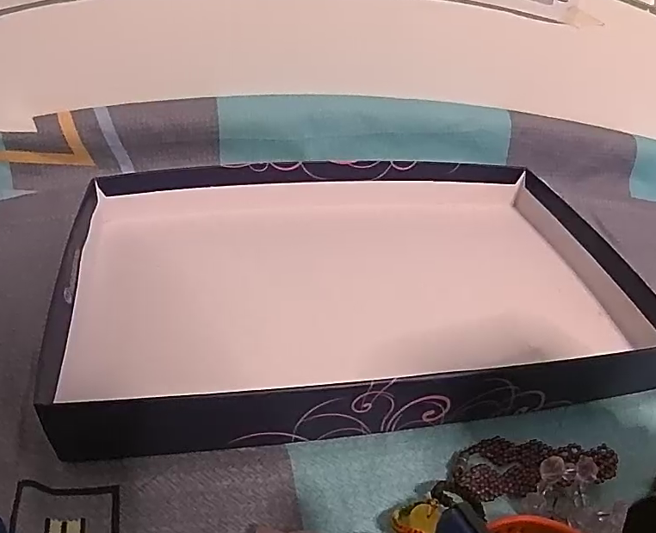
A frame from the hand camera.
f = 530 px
How far into the scene is pixel (620, 499), counting from the camera? Answer in meters.
0.180
What distance is there between pixel (305, 204) and pixel (620, 499)? Answer in meters.
0.245
Identify whichever of pixel (143, 474) and pixel (583, 105) lies farther from the camera.
pixel (583, 105)
Distance of pixel (454, 160) from the lens? Answer in meters.
0.451
Say the depth of pixel (305, 204). Answer in meters.
0.337
Roughly how far is pixel (535, 135) from pixel (649, 193) in the actual scene? Answer in meters.
0.178
